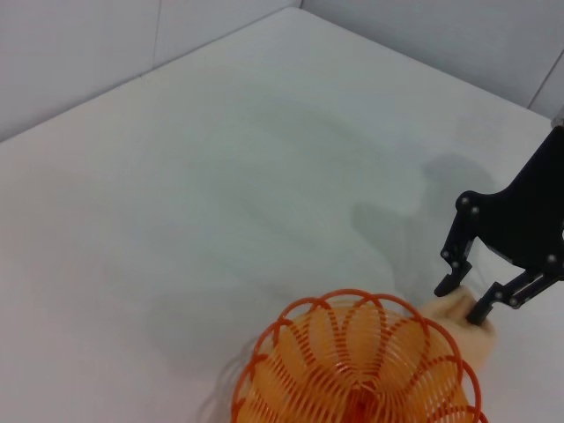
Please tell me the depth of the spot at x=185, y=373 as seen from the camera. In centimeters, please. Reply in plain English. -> The spot at x=185, y=373 is at a depth of 32.4 cm.
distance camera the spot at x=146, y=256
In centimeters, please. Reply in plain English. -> The spot at x=146, y=256 lies at roughly 38.5 cm from the camera.
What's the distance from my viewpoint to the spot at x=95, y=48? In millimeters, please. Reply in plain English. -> The distance from the camera to the spot at x=95, y=48 is 488 mm.
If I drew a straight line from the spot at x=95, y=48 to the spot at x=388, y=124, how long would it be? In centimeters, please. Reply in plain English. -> The real-world distance between the spot at x=95, y=48 and the spot at x=388, y=124 is approximately 33.2 cm.
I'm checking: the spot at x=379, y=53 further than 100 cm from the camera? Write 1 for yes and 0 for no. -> 0
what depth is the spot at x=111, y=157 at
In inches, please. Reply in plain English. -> The distance between the lens and the spot at x=111, y=157 is 18.0 in.
